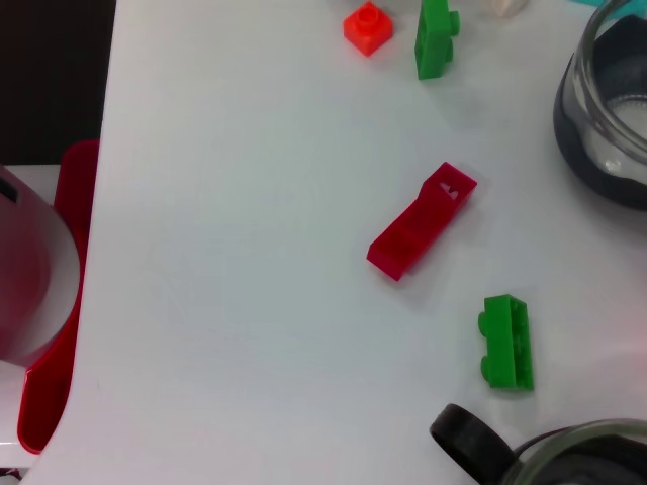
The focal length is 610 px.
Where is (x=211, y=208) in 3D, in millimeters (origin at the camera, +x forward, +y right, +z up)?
(252, -48, 15)

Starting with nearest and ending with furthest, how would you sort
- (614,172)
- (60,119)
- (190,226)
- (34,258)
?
1. (614,172)
2. (190,226)
3. (34,258)
4. (60,119)

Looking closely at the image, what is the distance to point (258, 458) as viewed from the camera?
0.218 metres

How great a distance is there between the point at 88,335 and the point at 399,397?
121 mm

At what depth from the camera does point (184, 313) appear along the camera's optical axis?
238mm

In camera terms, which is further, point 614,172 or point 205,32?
point 205,32

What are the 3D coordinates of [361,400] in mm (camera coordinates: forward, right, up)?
(222, 12, -56)

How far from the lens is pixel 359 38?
26.5 cm

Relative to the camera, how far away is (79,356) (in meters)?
0.236

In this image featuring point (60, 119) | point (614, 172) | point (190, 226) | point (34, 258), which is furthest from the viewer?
point (60, 119)

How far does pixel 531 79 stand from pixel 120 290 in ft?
0.623

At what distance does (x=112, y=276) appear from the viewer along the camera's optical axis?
0.804ft

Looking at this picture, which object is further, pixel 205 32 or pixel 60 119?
pixel 60 119

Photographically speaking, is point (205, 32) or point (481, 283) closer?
point (481, 283)

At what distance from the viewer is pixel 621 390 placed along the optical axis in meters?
0.216

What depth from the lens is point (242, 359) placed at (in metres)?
0.230

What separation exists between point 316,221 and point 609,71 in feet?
0.425

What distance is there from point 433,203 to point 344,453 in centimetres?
9.8

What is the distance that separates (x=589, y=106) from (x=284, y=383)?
143mm

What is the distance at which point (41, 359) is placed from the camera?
646 mm

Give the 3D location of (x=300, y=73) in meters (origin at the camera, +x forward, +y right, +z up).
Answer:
(0.271, -0.013, 0.076)

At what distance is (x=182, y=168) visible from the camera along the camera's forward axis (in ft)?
0.851

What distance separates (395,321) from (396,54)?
12.0cm
